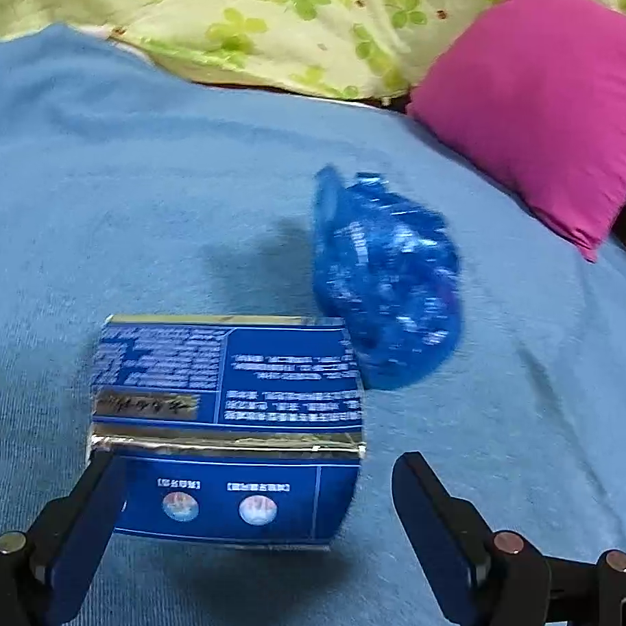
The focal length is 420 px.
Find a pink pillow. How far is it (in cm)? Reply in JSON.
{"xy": [559, 94], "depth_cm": 30.8}
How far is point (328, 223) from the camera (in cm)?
15.1
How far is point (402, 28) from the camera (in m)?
0.598
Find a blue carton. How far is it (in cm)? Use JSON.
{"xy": [232, 422], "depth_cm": 12.3}
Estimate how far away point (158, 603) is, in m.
0.114
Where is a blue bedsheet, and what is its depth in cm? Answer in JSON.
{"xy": [45, 184], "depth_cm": 26.4}
